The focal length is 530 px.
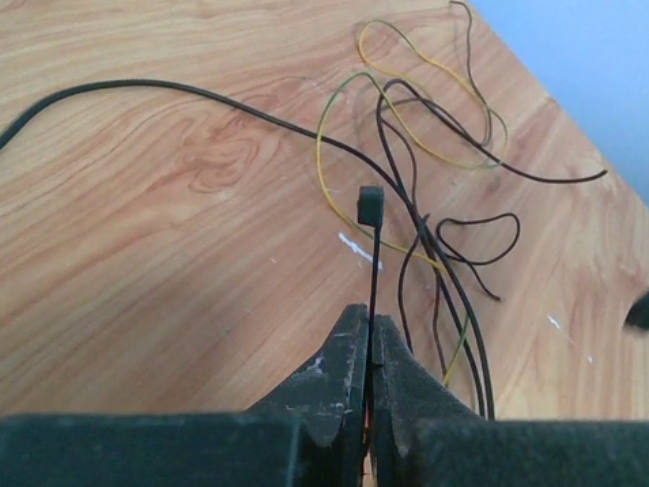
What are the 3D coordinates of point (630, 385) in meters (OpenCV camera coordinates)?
(0.195, 0.091, 0.319)

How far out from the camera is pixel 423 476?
3.2 cm

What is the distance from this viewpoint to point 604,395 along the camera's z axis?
298 mm

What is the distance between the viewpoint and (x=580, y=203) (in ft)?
1.385

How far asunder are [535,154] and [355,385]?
38.1 centimetres

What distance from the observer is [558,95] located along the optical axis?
22.61 inches

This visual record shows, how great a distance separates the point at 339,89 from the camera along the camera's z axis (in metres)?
0.305

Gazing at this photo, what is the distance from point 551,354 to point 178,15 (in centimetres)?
26.2

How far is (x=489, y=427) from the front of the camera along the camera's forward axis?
32 millimetres

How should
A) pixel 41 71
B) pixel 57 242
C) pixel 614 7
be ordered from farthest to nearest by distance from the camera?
pixel 614 7 → pixel 41 71 → pixel 57 242

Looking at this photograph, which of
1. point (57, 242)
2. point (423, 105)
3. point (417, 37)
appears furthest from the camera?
point (417, 37)

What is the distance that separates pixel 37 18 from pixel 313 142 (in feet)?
0.402

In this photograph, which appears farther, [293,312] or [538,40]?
[538,40]

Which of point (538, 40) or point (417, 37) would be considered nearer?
point (417, 37)

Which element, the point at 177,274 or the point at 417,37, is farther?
the point at 417,37

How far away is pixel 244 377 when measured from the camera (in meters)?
0.181

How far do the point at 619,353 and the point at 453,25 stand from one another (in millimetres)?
306

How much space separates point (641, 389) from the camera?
12.80 inches

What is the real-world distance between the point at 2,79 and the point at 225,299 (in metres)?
0.106

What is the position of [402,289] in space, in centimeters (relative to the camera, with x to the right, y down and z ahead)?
(3.6, 2.1, 24.6)

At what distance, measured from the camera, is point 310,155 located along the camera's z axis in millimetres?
260

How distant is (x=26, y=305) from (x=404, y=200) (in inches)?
7.20

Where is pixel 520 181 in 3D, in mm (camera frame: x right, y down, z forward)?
(143, -45, 377)
